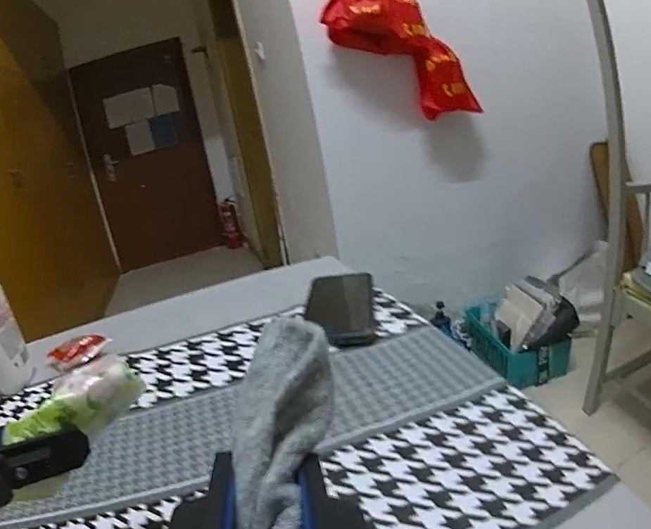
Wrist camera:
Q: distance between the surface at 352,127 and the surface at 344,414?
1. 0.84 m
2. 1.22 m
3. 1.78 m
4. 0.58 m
2
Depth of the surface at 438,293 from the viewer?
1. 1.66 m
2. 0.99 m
1
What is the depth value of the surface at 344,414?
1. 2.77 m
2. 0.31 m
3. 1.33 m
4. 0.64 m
2
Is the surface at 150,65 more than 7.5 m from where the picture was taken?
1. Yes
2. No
2
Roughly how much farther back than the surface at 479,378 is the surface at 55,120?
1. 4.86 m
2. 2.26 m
2
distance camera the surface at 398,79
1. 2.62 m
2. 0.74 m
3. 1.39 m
3
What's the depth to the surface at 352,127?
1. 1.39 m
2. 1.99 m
1
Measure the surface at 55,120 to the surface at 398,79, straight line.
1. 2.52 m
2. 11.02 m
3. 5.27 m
1
